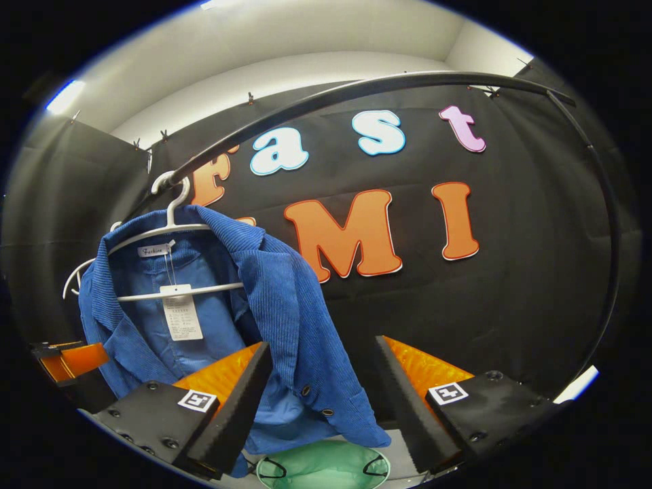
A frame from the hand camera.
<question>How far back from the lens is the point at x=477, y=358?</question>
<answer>approx. 23.8in</answer>
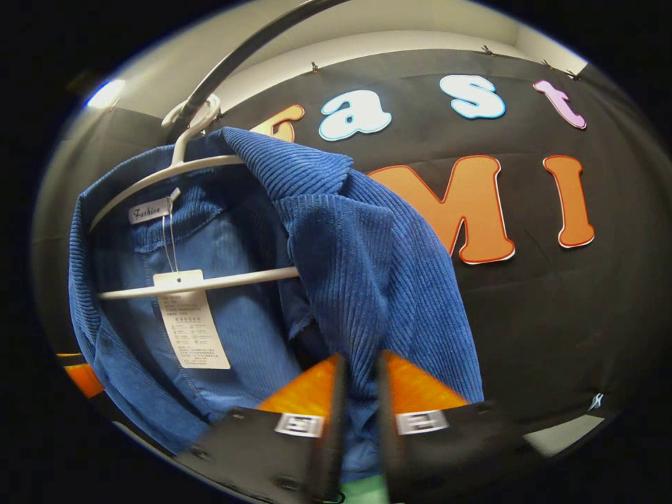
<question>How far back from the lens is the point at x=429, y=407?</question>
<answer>approx. 2.6in</answer>
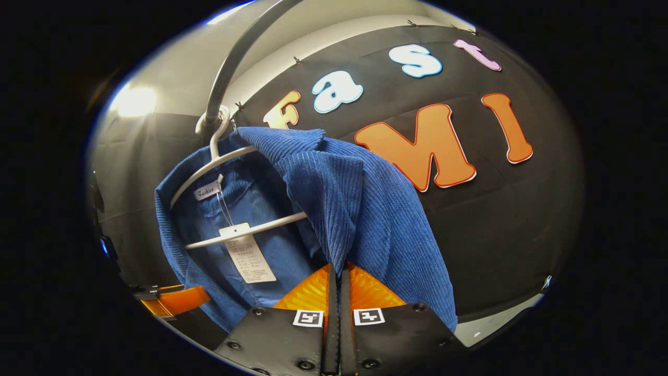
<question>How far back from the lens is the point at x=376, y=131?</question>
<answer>approx. 22.2in</answer>
